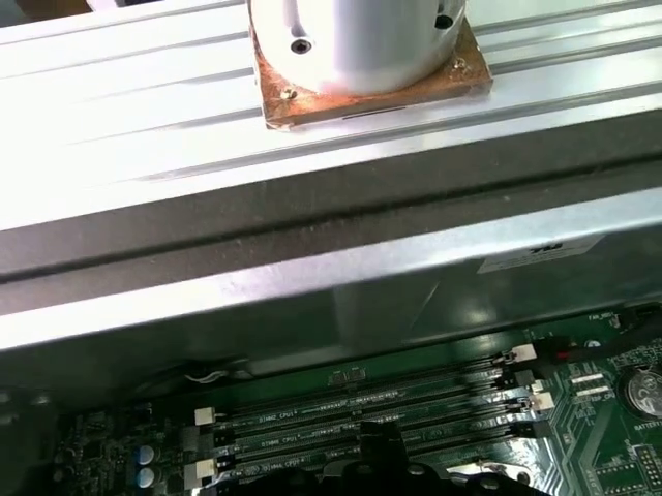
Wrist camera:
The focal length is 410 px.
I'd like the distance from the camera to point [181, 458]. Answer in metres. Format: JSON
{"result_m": 0.183}
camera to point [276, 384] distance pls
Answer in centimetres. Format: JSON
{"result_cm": 19.5}
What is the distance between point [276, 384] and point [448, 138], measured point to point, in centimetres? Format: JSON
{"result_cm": 18.7}
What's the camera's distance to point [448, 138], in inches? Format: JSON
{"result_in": 10.5}
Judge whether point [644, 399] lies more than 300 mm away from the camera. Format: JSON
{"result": false}
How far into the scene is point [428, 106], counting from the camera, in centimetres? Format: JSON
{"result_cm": 27.8}
